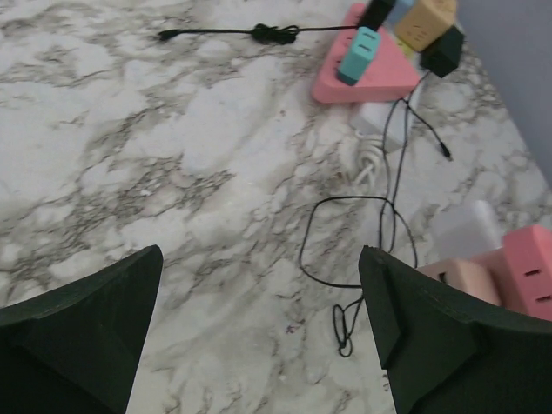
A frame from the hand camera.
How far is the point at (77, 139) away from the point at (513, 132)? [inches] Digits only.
27.5
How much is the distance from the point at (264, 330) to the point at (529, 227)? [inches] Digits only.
9.6
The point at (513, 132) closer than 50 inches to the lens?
Yes.
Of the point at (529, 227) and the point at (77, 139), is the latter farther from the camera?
Yes.
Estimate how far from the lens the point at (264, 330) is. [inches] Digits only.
13.2
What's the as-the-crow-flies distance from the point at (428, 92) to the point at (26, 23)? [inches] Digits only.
20.5
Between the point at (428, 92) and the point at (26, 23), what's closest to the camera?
point at (26, 23)
